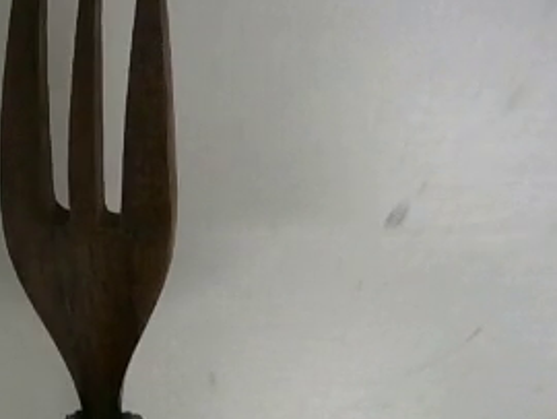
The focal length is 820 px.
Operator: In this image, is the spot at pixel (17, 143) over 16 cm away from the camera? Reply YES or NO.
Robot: NO
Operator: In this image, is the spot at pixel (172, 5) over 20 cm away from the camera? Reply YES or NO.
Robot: NO
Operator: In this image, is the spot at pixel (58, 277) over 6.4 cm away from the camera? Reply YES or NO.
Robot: YES
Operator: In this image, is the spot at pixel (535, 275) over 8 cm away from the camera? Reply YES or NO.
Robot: YES
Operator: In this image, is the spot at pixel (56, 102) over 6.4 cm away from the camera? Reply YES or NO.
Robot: YES
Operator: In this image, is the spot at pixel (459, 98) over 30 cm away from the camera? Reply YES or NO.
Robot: NO
